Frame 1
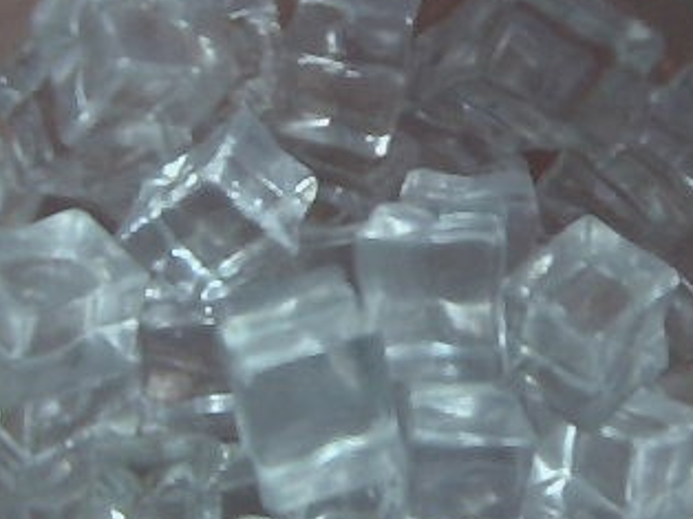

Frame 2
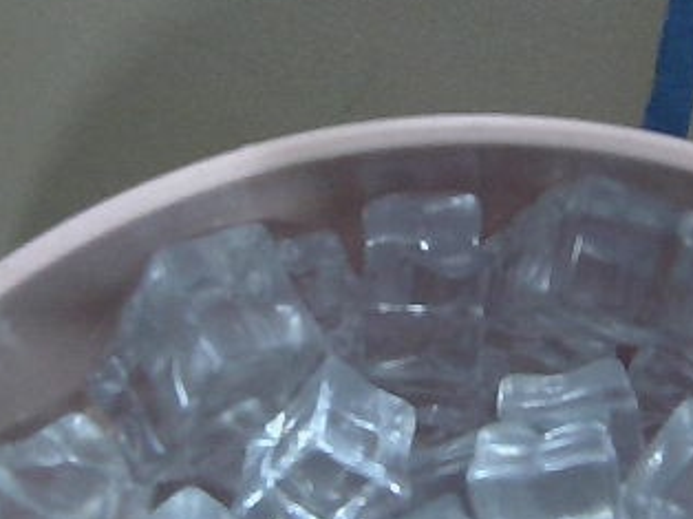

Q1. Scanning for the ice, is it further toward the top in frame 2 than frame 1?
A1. no

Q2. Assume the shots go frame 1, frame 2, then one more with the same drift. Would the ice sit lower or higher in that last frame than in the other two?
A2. lower

